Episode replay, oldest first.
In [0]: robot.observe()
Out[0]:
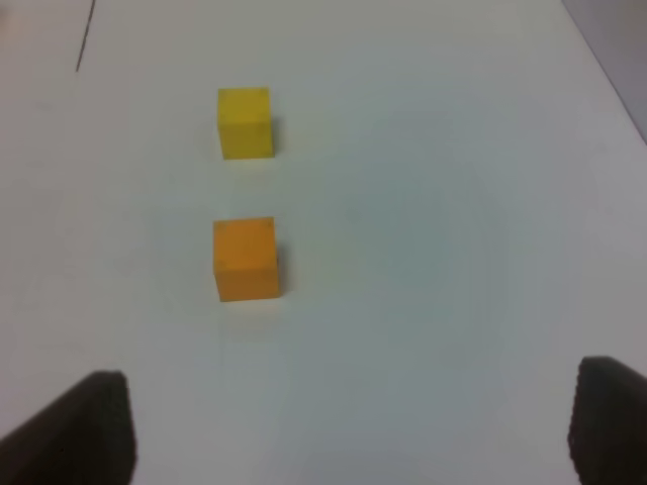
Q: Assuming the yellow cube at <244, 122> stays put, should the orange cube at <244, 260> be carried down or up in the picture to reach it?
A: up
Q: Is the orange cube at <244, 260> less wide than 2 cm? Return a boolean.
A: false
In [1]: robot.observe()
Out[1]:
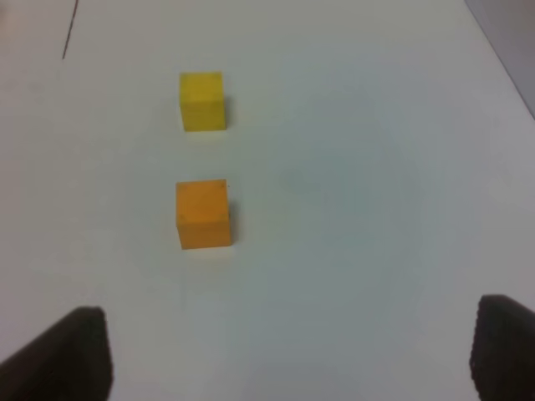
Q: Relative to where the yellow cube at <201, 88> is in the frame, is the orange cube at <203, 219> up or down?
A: down
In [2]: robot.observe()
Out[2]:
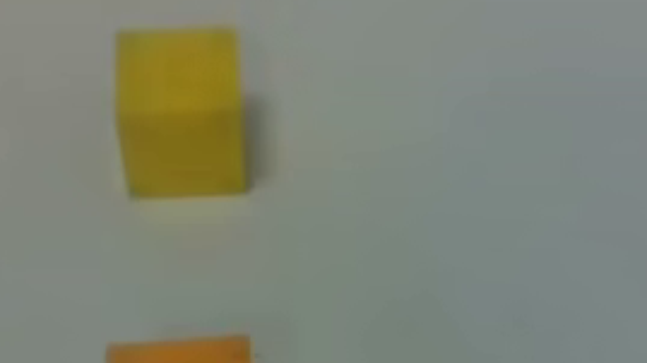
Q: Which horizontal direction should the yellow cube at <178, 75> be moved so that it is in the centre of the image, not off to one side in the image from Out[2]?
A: right
